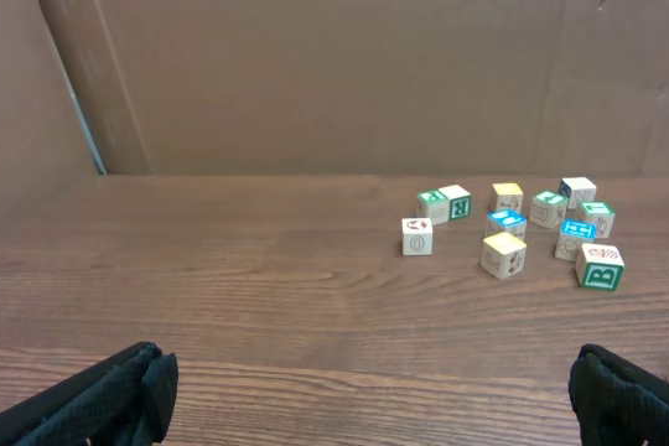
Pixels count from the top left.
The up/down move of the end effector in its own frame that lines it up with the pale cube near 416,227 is 0.116 m down.
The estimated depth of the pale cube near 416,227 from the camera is 0.422 m.
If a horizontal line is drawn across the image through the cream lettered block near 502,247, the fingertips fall below it.
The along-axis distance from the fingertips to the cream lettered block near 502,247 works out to 0.262 m.
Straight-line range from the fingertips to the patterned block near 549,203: 0.422 m.
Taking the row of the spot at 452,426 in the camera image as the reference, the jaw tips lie above it.
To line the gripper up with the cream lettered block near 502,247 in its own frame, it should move 0.135 m right and 0.115 m down.
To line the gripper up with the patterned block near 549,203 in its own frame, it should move 0.215 m right and 0.107 m down.
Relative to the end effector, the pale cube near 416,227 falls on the right.
